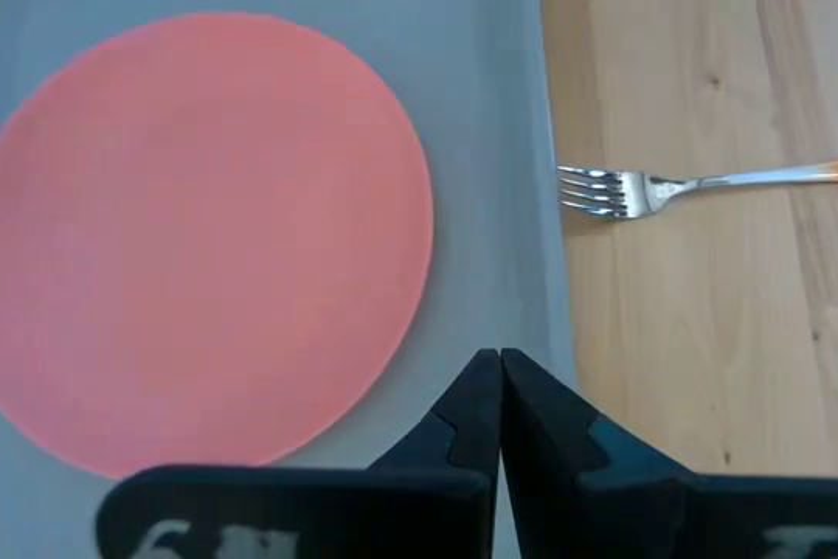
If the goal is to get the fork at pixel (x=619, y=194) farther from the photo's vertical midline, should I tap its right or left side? left
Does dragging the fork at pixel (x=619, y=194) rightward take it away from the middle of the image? yes
